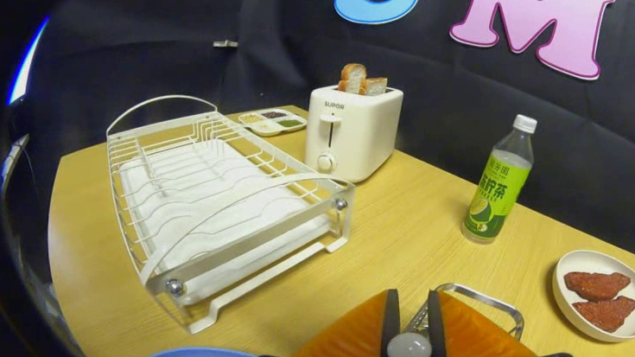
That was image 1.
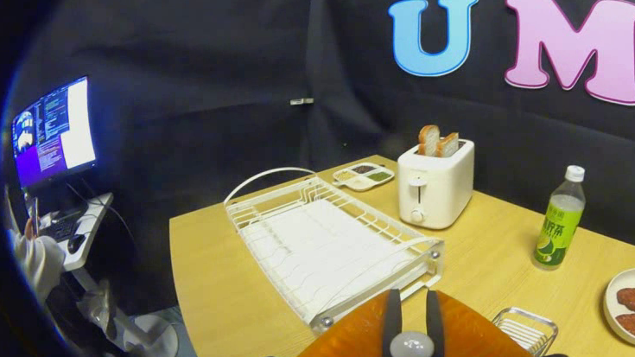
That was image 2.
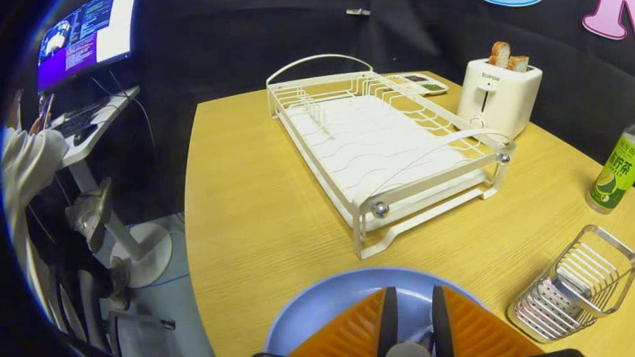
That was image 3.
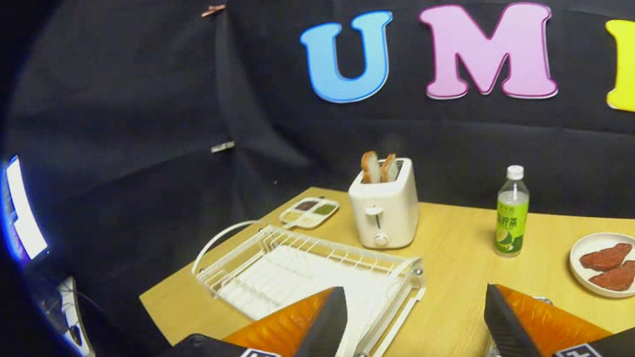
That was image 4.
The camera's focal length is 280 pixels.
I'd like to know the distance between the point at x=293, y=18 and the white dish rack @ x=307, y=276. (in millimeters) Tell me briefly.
That's roughly 901 millimeters.
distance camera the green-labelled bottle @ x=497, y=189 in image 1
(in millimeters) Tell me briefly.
302 millimeters, roughly.
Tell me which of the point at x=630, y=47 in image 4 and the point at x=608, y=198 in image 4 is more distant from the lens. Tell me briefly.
I think the point at x=608, y=198 in image 4.
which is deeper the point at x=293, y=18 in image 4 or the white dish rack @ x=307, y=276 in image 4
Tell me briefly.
It's the point at x=293, y=18 in image 4.
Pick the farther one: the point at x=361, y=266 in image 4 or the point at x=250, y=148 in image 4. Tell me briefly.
That's the point at x=250, y=148 in image 4.
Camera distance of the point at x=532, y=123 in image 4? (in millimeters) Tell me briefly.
It's roughly 545 millimeters from the lens.
